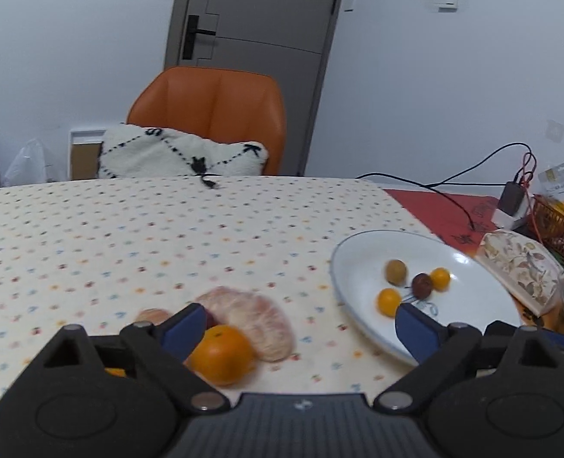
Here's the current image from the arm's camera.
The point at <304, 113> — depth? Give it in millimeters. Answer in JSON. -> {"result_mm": 1767}
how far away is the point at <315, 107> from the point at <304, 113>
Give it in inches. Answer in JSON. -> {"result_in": 3.1}
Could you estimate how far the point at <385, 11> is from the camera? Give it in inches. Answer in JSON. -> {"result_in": 45.1}
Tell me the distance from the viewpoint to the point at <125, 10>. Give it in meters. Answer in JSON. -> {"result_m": 1.144}
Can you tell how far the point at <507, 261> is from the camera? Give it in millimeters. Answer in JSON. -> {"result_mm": 354}
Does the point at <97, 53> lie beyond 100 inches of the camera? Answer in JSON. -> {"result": false}
